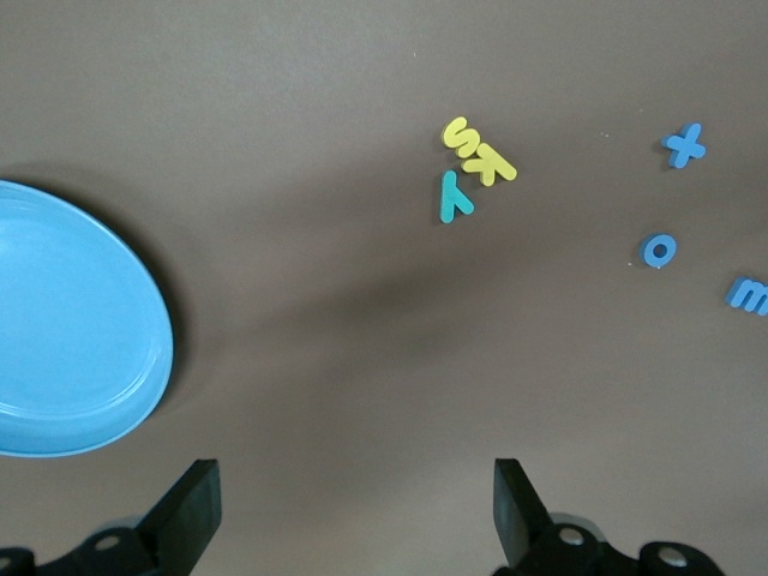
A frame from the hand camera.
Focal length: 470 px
**Question:** How far forward along the tool axis does the blue plate at pixel (x=87, y=336) sit relative to the gripper's fingertips?
[a] 6.2 inches [b] 9.5 inches
**Answer:** a

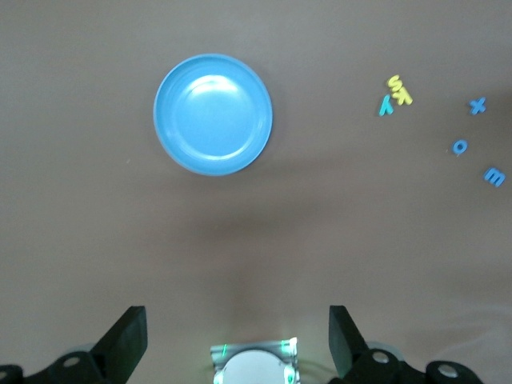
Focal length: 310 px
**Question:** How far forward along the tool axis does the blue plate at pixel (x=212, y=112) sit relative to the gripper's fingertips?
[a] 15.1 inches [b] 7.9 inches
**Answer:** a

